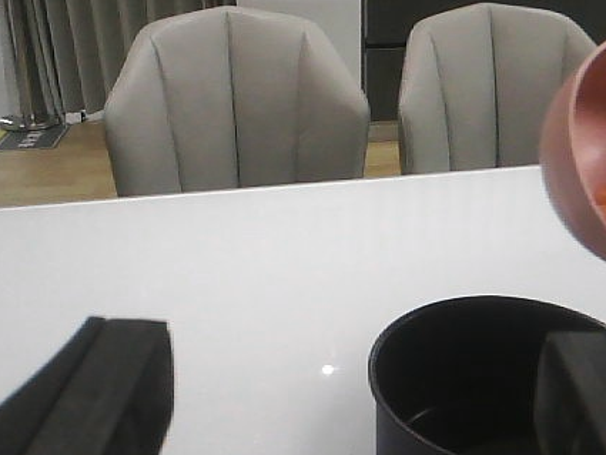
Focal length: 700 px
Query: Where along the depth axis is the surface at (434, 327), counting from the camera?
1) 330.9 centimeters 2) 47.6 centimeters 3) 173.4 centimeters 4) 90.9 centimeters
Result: 2)
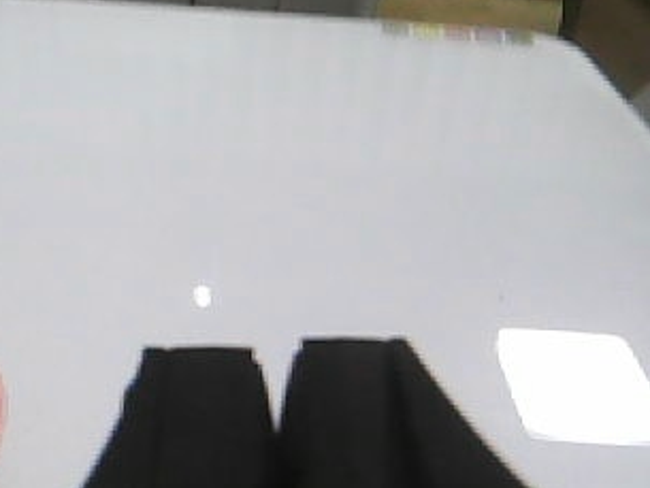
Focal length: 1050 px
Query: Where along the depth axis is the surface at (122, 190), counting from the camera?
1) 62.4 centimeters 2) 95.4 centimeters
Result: 1)
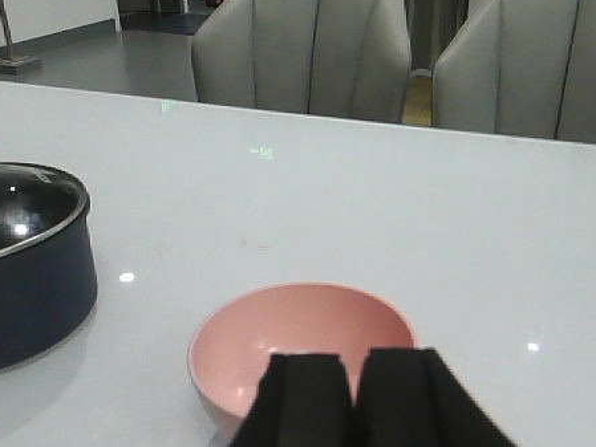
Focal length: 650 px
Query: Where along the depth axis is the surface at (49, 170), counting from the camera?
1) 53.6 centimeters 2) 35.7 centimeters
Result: 1)
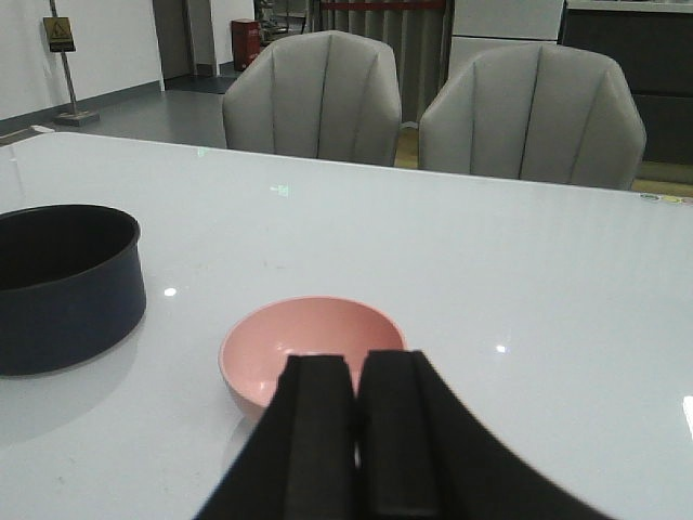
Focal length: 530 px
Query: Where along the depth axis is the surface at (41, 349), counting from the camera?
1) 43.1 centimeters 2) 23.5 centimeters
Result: 1)
